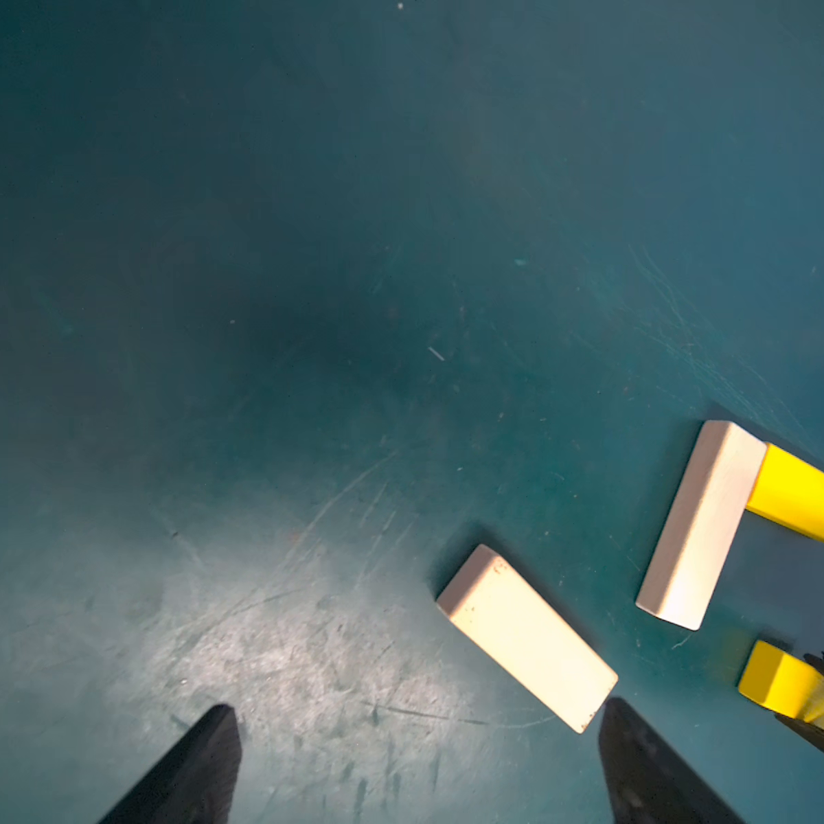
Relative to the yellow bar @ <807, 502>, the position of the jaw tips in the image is lower.
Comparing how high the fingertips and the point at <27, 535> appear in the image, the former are lower.
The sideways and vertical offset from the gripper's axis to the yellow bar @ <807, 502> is 19.2 centimeters right and 5.0 centimeters down.
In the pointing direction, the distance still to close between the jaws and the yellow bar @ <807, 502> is 12.4 centimeters.
